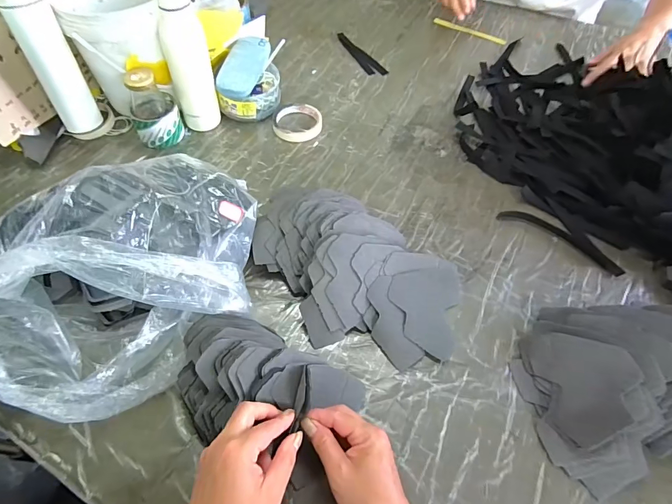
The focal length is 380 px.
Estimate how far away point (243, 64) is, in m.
0.675
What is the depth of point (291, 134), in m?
0.707
